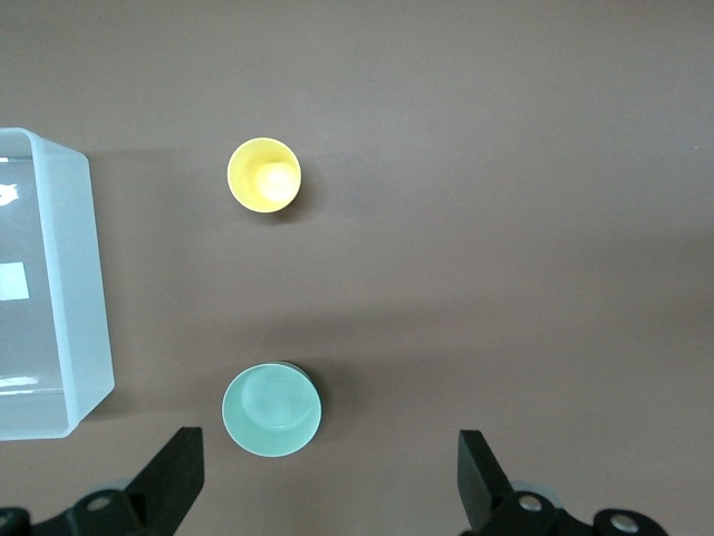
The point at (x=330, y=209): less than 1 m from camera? Yes.
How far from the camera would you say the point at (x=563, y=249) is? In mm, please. 552 mm.
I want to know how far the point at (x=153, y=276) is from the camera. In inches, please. 21.4 in.
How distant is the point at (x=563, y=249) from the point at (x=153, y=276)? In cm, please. 52.4 cm.
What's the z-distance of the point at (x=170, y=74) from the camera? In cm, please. 50.9 cm.
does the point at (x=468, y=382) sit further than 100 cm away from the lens No.
